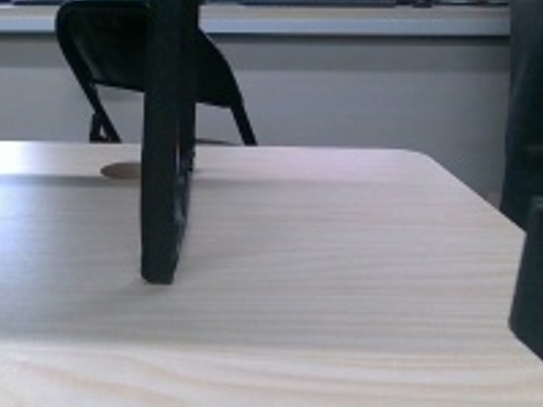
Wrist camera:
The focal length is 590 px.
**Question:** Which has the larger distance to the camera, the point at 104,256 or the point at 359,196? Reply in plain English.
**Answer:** The point at 359,196 is the more distant one.

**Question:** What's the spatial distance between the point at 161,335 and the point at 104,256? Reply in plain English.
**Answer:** It comes to 91 mm.

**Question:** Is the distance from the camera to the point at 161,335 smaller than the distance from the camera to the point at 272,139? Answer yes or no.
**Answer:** Yes

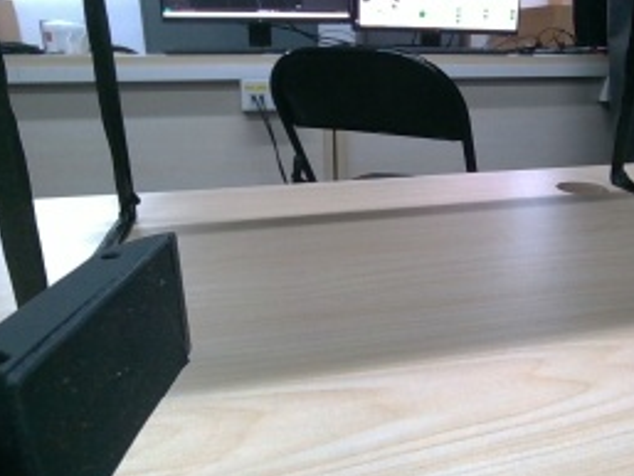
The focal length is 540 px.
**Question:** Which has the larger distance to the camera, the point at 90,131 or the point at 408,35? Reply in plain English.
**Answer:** The point at 408,35 is the more distant one.

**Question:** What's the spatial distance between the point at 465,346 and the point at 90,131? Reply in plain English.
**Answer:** It comes to 1476 mm.

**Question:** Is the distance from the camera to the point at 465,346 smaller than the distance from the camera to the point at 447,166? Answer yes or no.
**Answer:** Yes

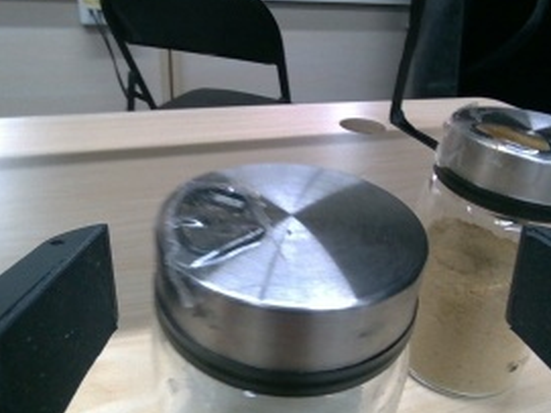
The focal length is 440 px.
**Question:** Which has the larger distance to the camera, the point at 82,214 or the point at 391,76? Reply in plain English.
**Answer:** The point at 391,76 is the more distant one.

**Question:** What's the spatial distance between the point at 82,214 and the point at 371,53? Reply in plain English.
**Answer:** It comes to 1562 mm.

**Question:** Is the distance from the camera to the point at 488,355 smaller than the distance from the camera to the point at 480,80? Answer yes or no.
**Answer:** Yes

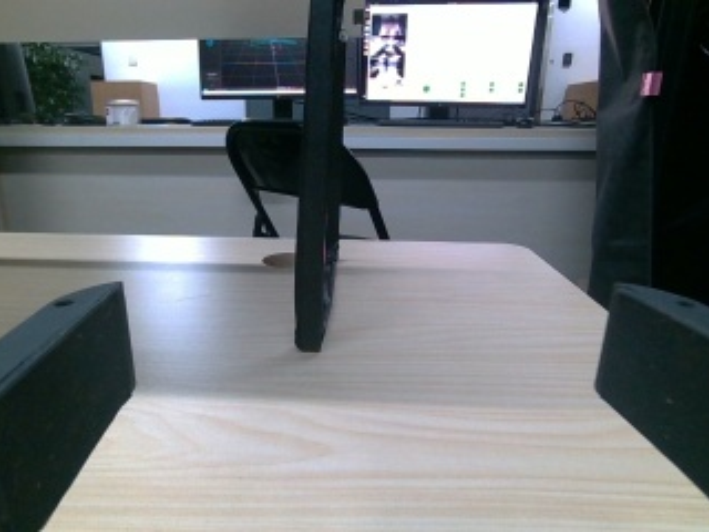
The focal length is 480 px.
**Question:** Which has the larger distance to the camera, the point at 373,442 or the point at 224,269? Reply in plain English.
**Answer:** The point at 224,269 is the more distant one.

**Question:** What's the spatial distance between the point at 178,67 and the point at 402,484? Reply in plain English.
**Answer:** It comes to 4538 mm.

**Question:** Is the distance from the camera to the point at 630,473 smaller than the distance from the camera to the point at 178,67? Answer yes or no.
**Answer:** Yes

